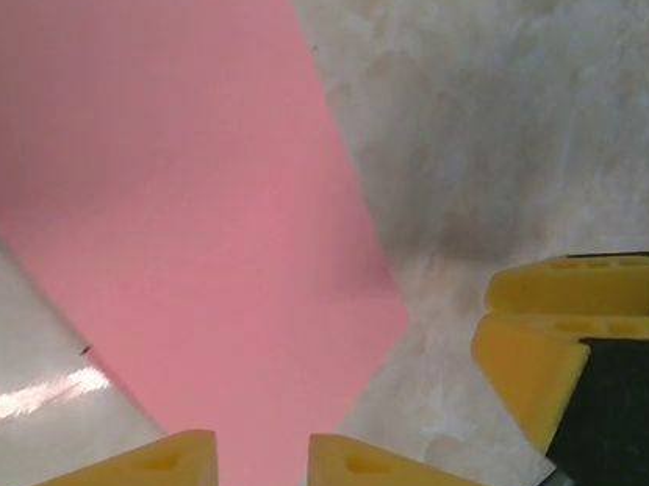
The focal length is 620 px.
distance from camera to point (x=311, y=91)	7.4 inches.
point-to-point distance point (x=315, y=413)–point (x=587, y=2)	10.0 inches.
point (x=2, y=91) depth value	4.8 inches.
measured distance point (x=2, y=91) to point (x=311, y=91)	3.7 inches.
point (x=344, y=289) depth value	8.7 inches.
Distance (point (x=344, y=289), point (x=632, y=286))	3.8 inches.
depth at point (x=315, y=413)	8.8 inches.
